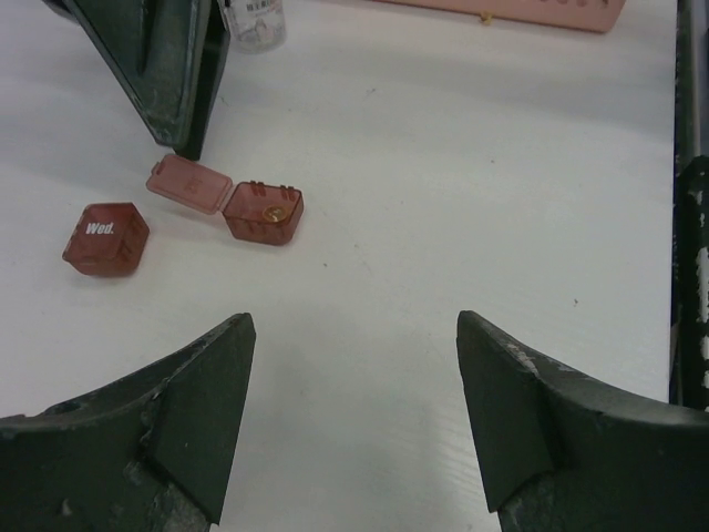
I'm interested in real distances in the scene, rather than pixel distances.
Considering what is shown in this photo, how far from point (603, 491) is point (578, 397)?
0.71 inches

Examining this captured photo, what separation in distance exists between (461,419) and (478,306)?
57mm

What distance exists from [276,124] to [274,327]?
6.19 inches

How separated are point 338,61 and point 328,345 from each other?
24.2 centimetres

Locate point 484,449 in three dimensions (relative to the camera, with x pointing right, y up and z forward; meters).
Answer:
(0.034, -0.050, 0.117)

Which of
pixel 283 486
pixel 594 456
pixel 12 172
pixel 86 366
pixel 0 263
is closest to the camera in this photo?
pixel 594 456

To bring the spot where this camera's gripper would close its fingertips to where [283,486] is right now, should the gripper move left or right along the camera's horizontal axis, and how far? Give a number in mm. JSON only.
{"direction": "left", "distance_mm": 29}

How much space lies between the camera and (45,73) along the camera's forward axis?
0.35 metres

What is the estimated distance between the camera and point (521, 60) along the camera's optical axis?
0.34 m

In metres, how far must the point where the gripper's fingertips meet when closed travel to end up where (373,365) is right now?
0.06

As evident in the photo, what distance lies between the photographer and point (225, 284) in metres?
0.23

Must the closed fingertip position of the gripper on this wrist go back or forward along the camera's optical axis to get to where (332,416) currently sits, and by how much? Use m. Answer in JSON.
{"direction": "forward", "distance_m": 0.038}

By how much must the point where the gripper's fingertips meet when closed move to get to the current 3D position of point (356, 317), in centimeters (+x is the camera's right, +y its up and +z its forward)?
(0.0, -0.7, 6.5)

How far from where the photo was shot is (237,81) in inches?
13.09

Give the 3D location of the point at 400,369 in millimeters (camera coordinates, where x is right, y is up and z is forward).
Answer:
(18, -48, 198)

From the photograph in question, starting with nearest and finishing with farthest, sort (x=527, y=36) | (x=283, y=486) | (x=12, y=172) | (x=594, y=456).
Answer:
(x=594, y=456) → (x=283, y=486) → (x=12, y=172) → (x=527, y=36)

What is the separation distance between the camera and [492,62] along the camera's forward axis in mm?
335

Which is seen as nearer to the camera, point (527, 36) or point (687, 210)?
point (687, 210)

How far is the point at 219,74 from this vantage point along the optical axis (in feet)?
0.84

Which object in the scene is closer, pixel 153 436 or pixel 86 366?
pixel 153 436

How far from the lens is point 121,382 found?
89mm

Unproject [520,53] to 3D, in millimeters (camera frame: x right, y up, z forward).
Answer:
(126, 168, 341)

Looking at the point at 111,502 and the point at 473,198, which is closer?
the point at 111,502

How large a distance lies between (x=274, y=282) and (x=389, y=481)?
11.1 cm

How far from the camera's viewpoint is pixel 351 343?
207mm

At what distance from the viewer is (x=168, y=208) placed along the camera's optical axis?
26.0cm

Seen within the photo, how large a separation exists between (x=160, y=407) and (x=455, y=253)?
0.596 ft
